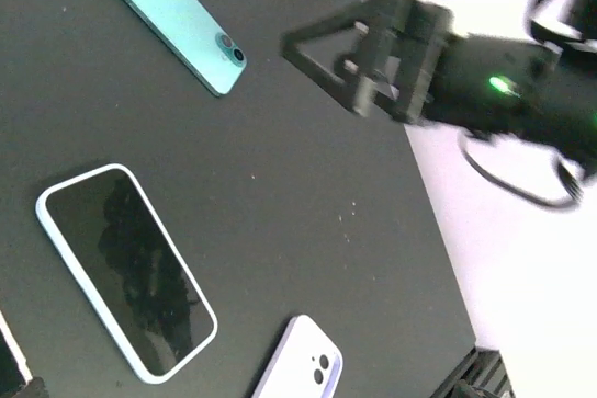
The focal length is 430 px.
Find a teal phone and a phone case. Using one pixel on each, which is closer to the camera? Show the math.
Teal phone: at (176, 16), depth ≈ 39.4 cm
Phone case: at (49, 225), depth ≈ 27.1 cm
Compare the depths: 27.1 < 39.4
Closer to the camera: phone case
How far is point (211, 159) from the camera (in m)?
0.39
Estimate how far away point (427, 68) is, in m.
0.25
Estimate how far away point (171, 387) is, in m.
0.32
